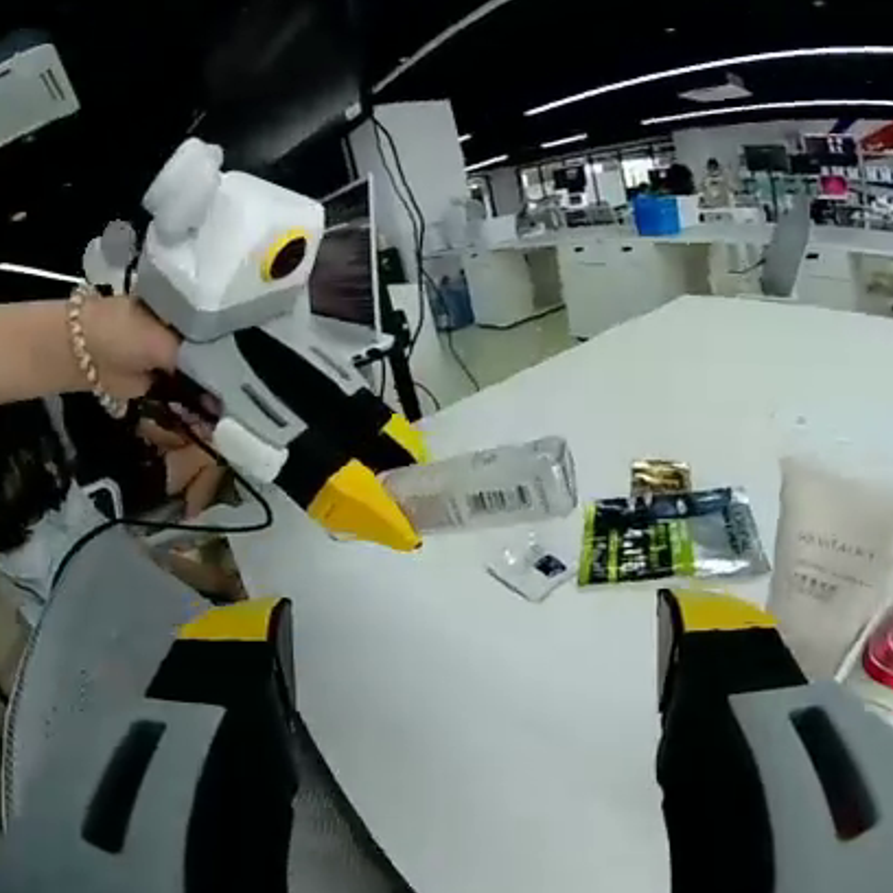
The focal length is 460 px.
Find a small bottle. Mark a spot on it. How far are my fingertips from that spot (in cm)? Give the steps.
Where the fingertips would meet: pixel (513, 584), depth ≈ 12.8 cm
Small bottle: pixel (526, 482), depth ≈ 17.6 cm
Ahead = object depth − fingertip depth = 17.6 − 12.8 = 4.8 cm
Right of the fingertips ≈ 0.9 cm
Down from the fingertips ≈ -2.2 cm
Distance = √(ahead² + right² + down²) = √(4.8² + 0.9² + (-2.2)²) = 5.4 cm
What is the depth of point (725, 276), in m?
2.588
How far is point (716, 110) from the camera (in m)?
4.129
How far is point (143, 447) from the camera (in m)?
1.232
